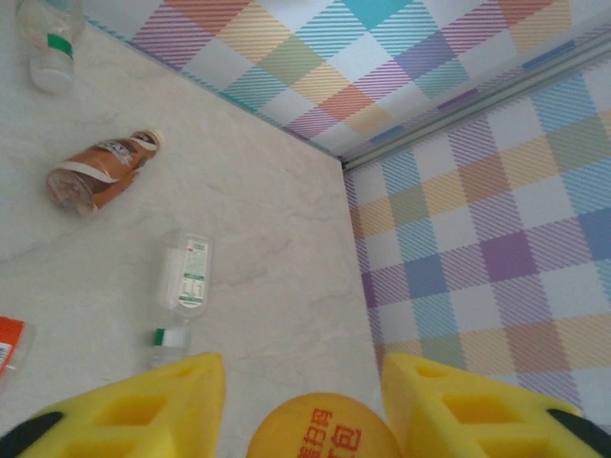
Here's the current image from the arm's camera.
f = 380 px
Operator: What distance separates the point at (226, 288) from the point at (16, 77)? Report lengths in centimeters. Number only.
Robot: 35.3
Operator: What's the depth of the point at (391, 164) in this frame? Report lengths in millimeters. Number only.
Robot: 951
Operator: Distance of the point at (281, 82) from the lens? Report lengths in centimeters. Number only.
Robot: 69.3
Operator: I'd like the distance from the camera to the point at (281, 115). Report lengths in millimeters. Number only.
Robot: 788
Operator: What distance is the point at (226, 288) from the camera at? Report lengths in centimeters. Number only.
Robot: 54.7
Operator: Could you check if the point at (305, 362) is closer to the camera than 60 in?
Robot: yes
